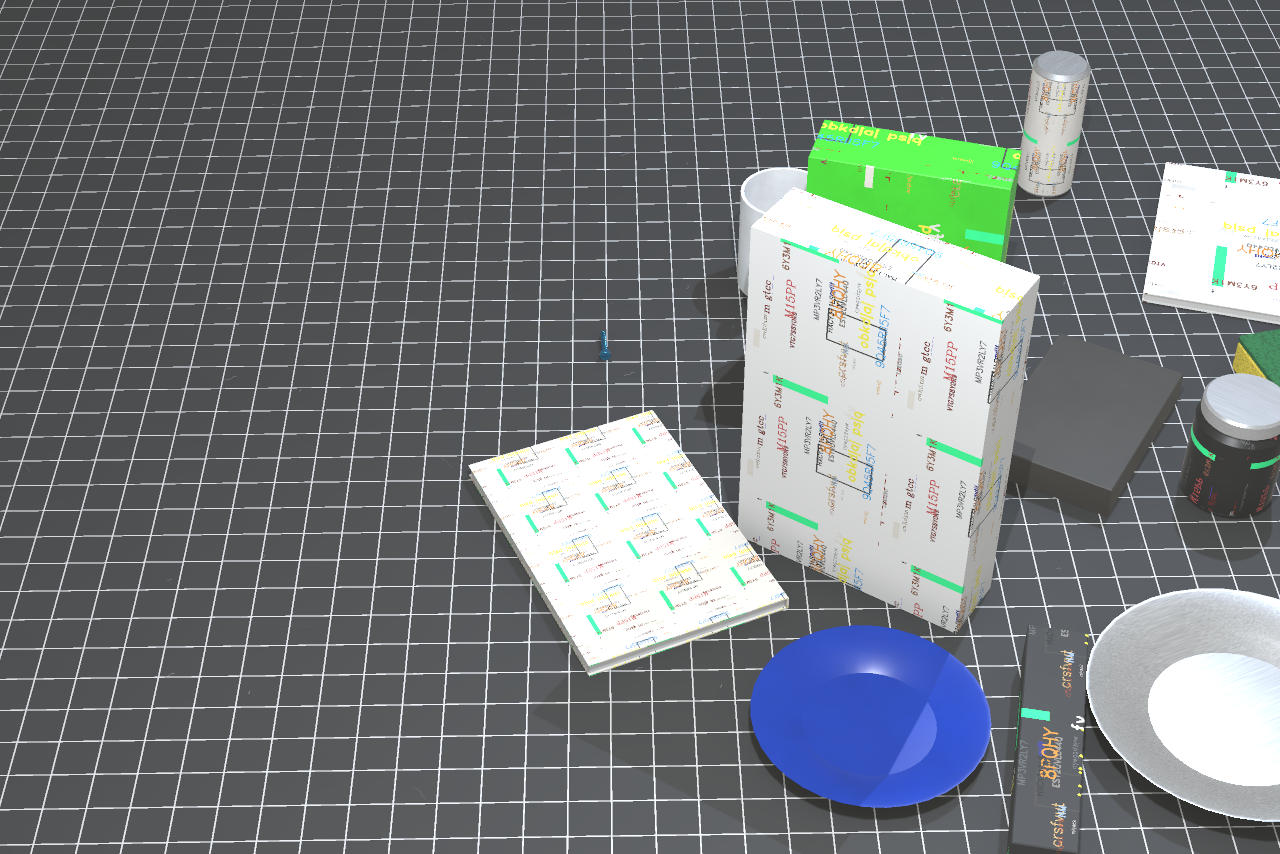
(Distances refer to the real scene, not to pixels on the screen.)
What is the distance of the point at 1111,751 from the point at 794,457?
12.13 inches

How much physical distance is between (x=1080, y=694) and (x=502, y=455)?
50.5 cm

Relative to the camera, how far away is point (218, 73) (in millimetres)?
2115

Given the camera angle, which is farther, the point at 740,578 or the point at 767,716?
the point at 740,578

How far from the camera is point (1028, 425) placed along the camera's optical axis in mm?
1646

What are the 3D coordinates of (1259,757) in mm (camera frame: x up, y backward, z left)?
(-230, -1415, -432)

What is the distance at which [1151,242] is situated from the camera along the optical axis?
74.30 inches

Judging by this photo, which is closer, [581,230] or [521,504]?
[521,504]

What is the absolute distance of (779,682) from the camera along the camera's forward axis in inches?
57.36

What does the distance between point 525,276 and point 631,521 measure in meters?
0.35

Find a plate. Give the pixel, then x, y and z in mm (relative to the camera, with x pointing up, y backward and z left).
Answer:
(870, 716), at (-206, -1444, -164)

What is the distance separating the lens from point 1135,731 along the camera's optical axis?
1.43m

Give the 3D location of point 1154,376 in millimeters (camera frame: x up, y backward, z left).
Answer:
(42, -1693, -429)

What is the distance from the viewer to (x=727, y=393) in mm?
1721

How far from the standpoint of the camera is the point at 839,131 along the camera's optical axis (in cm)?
164.8

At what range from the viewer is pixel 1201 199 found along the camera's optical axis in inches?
75.72

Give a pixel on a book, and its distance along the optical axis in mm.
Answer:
[625,541], 1568 mm

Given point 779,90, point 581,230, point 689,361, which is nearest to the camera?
point 689,361

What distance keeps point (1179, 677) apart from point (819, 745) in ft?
0.90
